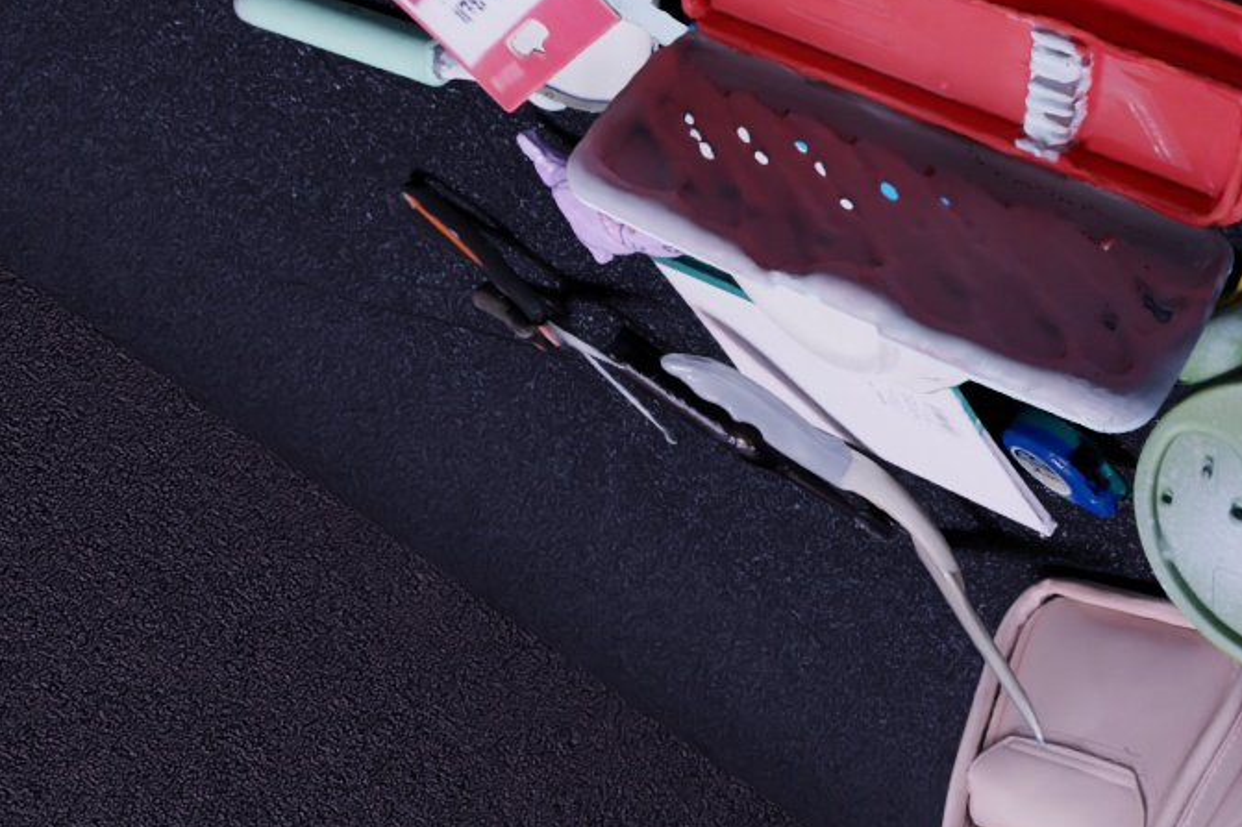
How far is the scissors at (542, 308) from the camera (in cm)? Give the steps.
Opposite edges: (411, 177), (666, 442)
Physical size across the line of sight ≈ 22.1 cm
Size in pixels = √((666 - 411)² + (442 - 177)²) = 368 px
Focal length ≈ 1700 px
Depth = focal length × physical size / size in pixels = 1700 × 22.1 / 368 = 102.1 cm
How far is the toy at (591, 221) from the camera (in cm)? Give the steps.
Opposite edges: (521, 131), (673, 257)
Physical size across the line of sight ≈ 9.4 cm
Size in pixels = √((673 - 521)² + (257 - 131)²) = 197 px
Depth = focal length × physical size / size in pixels = 1700 × 9.4 / 197 = 81.1 cm
